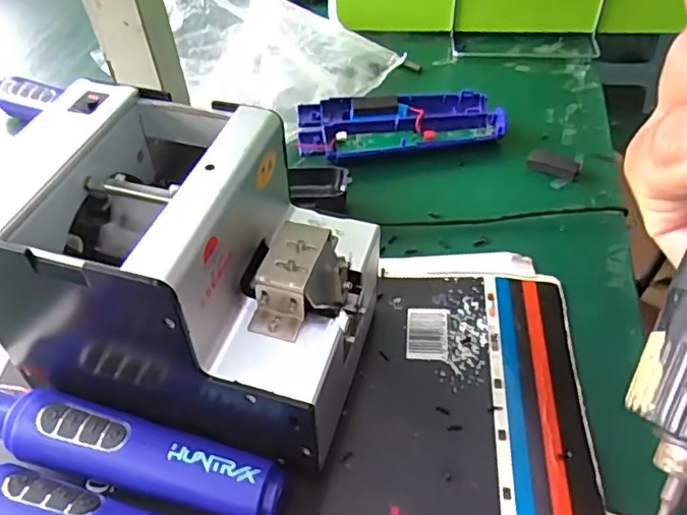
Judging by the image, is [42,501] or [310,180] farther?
[310,180]

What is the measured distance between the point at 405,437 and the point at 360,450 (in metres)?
0.027

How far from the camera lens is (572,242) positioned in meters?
0.441

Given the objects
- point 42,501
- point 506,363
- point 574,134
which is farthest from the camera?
point 574,134

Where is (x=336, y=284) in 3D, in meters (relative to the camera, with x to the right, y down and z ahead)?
(-0.004, 0.014, 0.317)

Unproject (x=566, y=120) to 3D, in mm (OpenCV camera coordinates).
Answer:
(199, -122, 543)

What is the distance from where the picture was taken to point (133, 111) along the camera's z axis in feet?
1.079

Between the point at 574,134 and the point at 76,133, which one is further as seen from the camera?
the point at 574,134

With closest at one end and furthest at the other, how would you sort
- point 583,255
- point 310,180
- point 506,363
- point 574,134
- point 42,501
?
point 42,501, point 506,363, point 583,255, point 310,180, point 574,134

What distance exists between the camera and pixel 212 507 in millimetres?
299

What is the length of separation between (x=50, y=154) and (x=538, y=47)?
1.620 feet

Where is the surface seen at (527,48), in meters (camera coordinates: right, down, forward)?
(0.187, -0.213, 0.617)

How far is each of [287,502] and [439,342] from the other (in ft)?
0.443

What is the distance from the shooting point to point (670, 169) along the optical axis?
14.0 centimetres

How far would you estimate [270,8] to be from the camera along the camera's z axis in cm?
62.3

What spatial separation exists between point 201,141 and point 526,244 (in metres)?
0.243

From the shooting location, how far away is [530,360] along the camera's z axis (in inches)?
14.46

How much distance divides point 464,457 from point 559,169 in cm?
25.9

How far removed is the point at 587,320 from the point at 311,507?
21.3 centimetres

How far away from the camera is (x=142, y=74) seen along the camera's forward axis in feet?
1.431

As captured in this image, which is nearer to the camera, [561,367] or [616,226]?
[561,367]

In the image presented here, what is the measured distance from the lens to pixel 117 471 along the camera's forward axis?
1.010 ft

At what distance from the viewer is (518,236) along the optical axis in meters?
0.444
